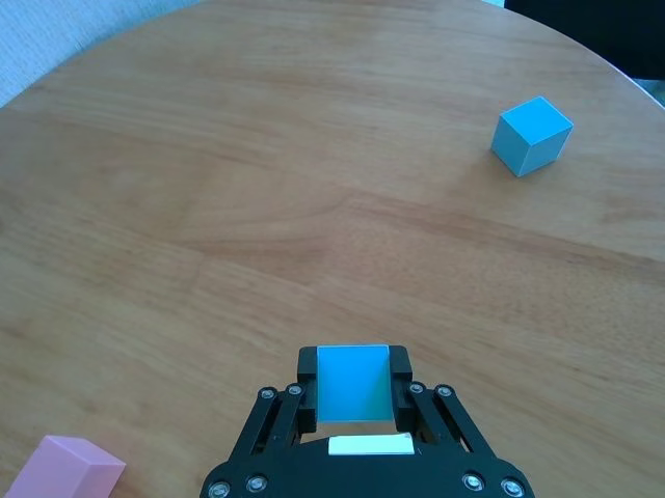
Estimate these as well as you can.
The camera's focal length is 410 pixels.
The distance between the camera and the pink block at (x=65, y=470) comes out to 0.186 m.
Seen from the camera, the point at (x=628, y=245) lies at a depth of 0.230 m.
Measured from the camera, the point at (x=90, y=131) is 0.342 m away.
